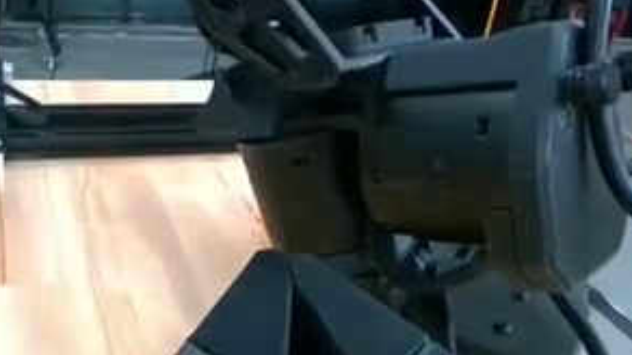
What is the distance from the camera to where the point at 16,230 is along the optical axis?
0.484m

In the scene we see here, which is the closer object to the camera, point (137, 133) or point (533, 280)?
point (533, 280)

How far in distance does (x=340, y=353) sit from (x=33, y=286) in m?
0.406

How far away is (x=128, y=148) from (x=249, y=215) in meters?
0.137

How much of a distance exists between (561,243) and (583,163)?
27mm

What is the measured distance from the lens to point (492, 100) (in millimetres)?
208

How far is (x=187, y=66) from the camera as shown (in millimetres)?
3251

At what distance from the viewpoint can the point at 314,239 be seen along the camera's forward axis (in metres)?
0.259

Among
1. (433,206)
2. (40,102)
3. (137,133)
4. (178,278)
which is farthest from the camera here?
(40,102)

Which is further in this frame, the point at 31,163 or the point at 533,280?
the point at 31,163

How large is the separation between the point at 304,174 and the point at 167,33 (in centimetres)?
358.1

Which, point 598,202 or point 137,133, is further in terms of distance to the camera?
point 137,133

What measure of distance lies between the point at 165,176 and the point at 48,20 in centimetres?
305.6

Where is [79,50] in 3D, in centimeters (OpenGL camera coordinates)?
(-112.3, 60.1, -321.0)

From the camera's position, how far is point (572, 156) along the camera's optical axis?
0.680 ft

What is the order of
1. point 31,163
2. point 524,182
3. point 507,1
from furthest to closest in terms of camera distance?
point 507,1 → point 31,163 → point 524,182

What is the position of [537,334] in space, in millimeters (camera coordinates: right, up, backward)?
(77, -55, -260)

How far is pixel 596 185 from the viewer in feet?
0.720

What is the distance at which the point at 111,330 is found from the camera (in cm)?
41.4

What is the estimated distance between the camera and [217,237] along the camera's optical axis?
0.526 meters

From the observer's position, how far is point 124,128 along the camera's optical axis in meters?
0.630

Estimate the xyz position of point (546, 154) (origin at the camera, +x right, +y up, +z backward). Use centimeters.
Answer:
(6.0, 0.6, -19.6)

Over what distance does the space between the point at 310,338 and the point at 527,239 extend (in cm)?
13.0
